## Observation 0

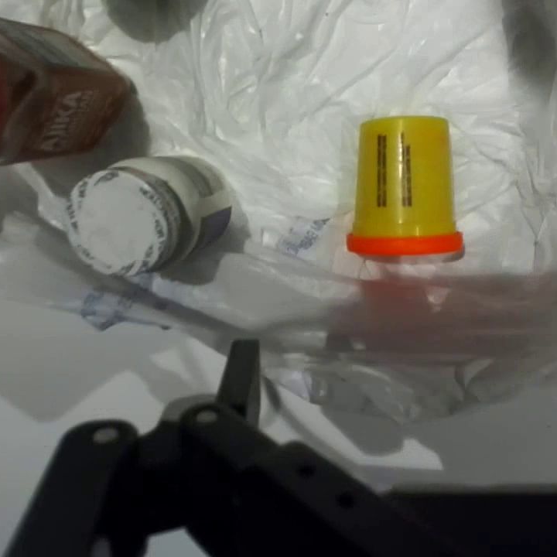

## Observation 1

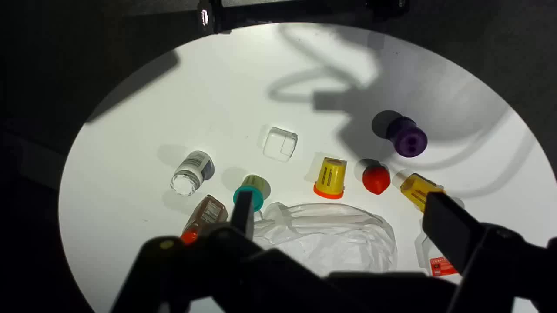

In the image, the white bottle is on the left.
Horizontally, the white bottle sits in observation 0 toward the left.
